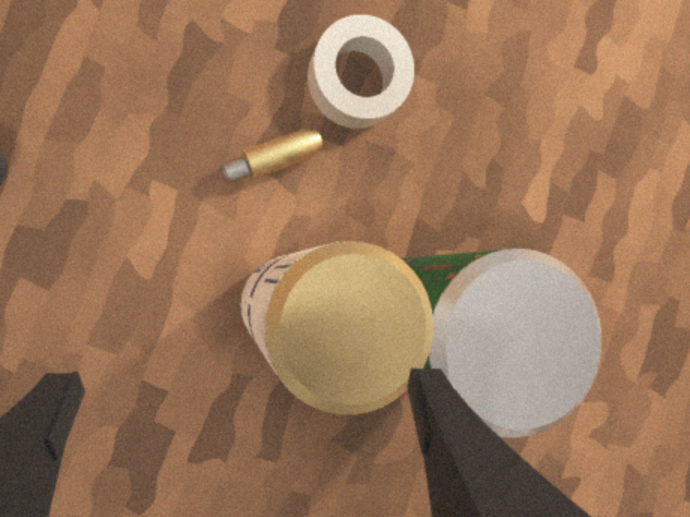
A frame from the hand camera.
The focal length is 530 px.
The distance from pixel (312,171) to the plug @ (273,156) is 2.8cm.
Between the plug @ (273,156) and the can @ (339,324), the greater distance from the camera belongs to the plug.
The range from the camera to pixel (567,382) is 18.8cm.
Pixel (159,29) is at a depth of 27.4cm.
Between pixel (312,171) and pixel (668,388), the greater distance from the camera belongs to pixel (668,388).
Between pixel (540,282) and pixel (105,68), the one more in the foreground is pixel (540,282).
Relative to the camera, pixel (141,411) sits at a depth of 26.6cm.
